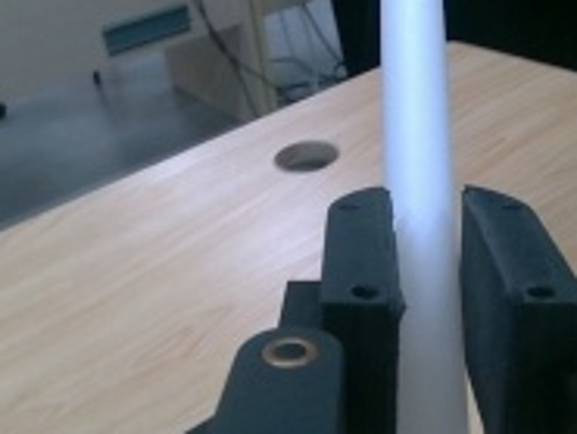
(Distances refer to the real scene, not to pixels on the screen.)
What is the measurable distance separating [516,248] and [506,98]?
0.50 metres

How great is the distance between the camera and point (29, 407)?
34.6cm

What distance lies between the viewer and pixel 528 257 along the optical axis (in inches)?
3.26

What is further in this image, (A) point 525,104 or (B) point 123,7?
(B) point 123,7

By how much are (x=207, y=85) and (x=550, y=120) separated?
1643 millimetres

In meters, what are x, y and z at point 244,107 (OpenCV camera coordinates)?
(-0.117, -0.308, 1.926)

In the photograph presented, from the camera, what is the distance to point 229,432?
2.42 inches

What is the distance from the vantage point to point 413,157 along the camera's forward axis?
116mm

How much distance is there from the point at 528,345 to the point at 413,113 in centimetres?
5.8

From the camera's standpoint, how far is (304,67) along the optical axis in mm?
2032

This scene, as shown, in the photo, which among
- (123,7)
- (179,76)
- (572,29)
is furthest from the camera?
(179,76)

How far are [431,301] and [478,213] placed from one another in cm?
1.5

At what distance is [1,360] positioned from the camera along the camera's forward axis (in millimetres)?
378

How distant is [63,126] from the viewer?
2.14m

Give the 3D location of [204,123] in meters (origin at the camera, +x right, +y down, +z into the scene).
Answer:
(-0.242, -0.277, 2.031)

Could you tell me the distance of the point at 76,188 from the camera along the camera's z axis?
1.80 m

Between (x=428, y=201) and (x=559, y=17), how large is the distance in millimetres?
1192

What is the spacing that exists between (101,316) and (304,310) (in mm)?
327

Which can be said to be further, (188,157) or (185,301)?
(188,157)

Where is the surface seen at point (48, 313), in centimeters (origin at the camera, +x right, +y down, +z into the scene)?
(-13.7, 5.6, 40.6)

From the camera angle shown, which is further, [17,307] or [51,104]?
[51,104]

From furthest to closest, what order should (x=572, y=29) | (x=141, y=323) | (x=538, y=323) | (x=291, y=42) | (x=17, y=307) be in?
(x=291, y=42)
(x=572, y=29)
(x=17, y=307)
(x=141, y=323)
(x=538, y=323)

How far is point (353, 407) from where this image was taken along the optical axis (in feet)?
0.26
